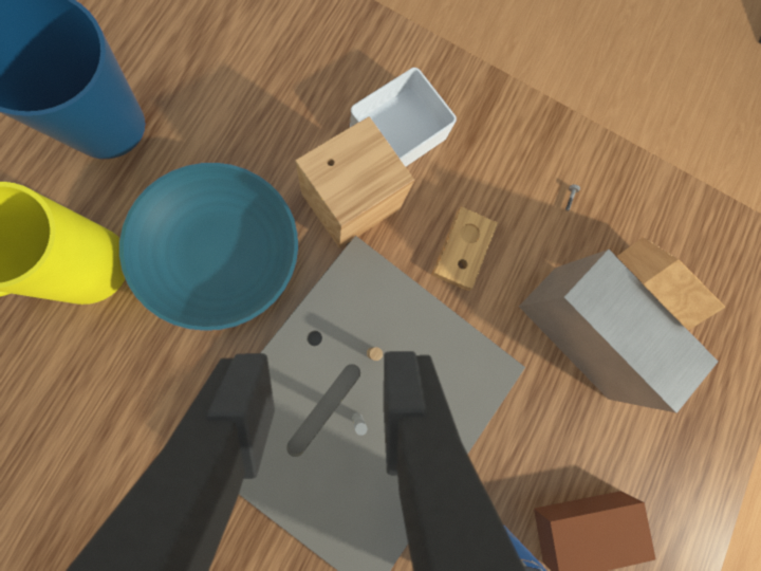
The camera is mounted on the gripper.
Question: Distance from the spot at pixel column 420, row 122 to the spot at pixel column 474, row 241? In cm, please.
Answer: 12.6

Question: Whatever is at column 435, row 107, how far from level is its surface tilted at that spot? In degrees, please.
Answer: 90

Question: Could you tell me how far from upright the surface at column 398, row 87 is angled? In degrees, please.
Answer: 1

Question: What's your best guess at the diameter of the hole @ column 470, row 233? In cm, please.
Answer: 1.8

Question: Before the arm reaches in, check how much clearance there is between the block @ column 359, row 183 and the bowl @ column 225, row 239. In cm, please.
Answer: 1.9

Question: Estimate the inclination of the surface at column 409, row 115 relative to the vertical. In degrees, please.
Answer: 90

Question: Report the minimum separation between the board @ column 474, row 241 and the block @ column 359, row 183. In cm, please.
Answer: 5.0

